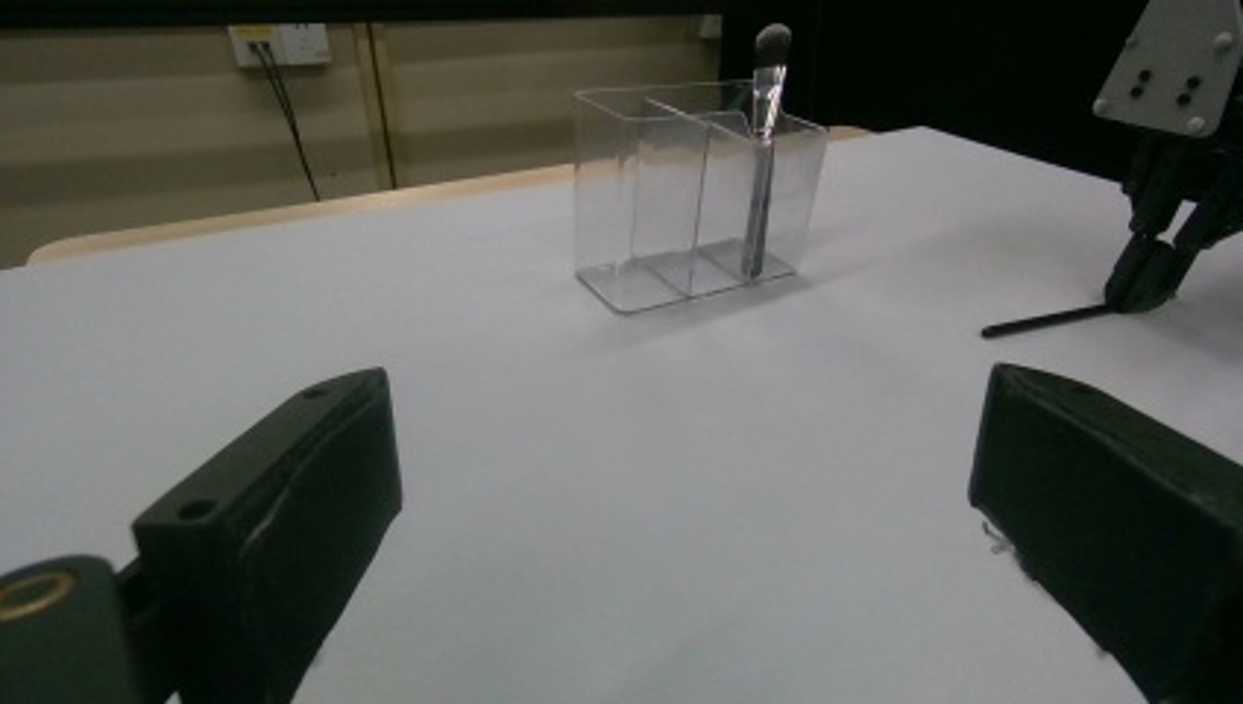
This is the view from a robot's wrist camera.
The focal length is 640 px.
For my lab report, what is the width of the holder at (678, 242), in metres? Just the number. 0.13
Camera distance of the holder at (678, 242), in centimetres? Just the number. 32
